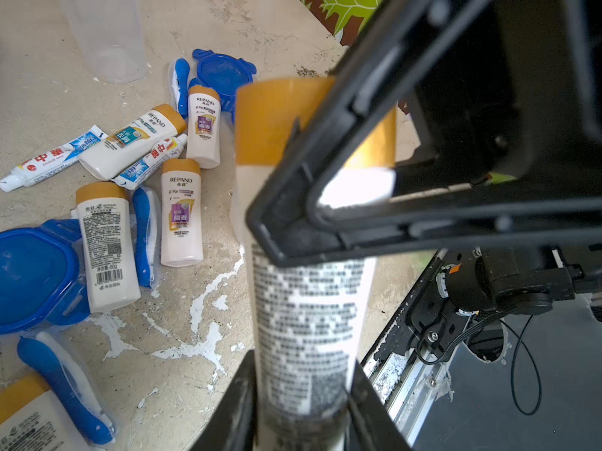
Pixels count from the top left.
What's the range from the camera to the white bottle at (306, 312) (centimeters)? about 6.3 centimeters
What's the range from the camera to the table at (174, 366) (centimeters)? about 23.8 centimeters
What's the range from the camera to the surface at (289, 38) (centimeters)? about 51.2 centimeters
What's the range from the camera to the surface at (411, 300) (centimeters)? about 36.3 centimeters
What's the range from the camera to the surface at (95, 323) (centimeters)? about 23.0 centimeters
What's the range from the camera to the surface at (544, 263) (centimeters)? about 26.5 centimeters
